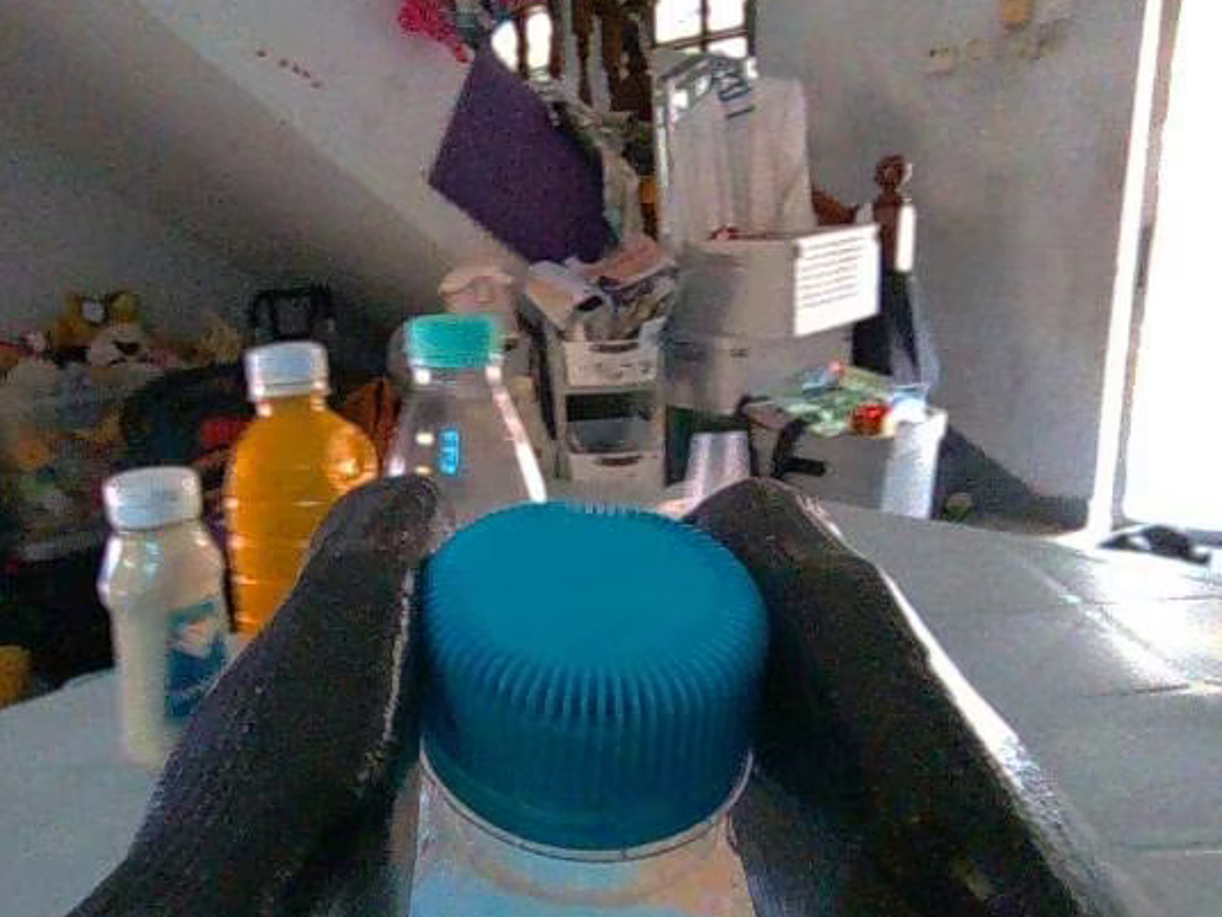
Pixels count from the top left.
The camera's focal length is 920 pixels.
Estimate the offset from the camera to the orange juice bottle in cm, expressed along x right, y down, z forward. (-7.7, 0.3, 36.7)
